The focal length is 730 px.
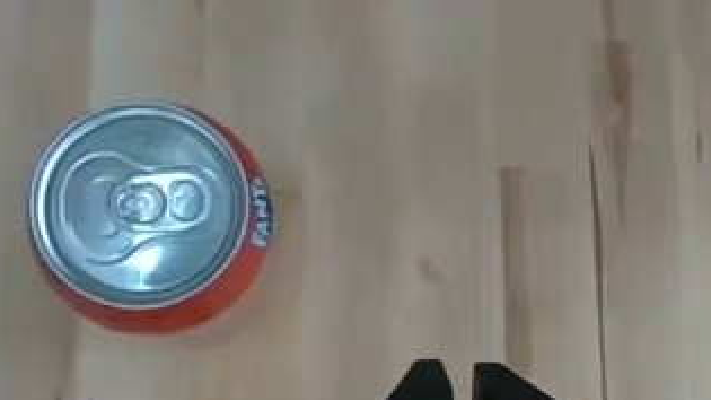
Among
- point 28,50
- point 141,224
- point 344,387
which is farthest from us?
point 28,50

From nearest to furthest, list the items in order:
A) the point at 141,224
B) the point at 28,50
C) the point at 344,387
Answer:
the point at 141,224 → the point at 344,387 → the point at 28,50

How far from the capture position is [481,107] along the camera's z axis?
33.7 centimetres

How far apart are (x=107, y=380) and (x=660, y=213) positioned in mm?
252

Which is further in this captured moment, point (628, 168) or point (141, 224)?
point (628, 168)

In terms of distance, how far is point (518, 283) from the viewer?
31.9 centimetres

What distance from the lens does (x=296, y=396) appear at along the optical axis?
0.983ft

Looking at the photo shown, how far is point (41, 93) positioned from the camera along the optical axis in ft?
1.051

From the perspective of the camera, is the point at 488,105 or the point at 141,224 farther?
the point at 488,105

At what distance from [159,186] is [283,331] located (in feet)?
0.423

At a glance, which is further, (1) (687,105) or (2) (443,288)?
(1) (687,105)

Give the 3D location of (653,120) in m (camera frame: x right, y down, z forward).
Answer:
(0.142, -0.037, 0.343)

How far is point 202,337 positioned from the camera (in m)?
0.302

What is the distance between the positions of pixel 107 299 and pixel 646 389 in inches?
9.34

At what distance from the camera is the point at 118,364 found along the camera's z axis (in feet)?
0.974

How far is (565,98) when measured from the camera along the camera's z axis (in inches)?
13.44

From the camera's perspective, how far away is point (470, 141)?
0.332m

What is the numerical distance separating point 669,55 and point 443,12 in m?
0.112

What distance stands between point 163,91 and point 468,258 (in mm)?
149

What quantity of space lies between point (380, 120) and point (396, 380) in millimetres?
114

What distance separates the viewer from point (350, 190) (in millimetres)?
322

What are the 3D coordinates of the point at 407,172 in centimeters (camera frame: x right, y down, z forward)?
(2.4, -1.2, 32.6)

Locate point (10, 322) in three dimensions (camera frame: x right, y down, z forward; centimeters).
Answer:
(-13.6, 4.9, 29.7)
